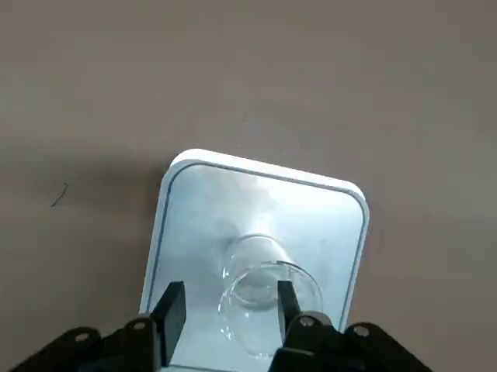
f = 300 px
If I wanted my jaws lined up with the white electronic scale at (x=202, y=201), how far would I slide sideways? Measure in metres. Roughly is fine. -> 0.02 m to the left.
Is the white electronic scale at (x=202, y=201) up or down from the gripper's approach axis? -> Up.
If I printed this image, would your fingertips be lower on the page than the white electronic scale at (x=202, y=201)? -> Yes.
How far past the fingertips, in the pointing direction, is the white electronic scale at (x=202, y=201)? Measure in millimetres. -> 47 mm.
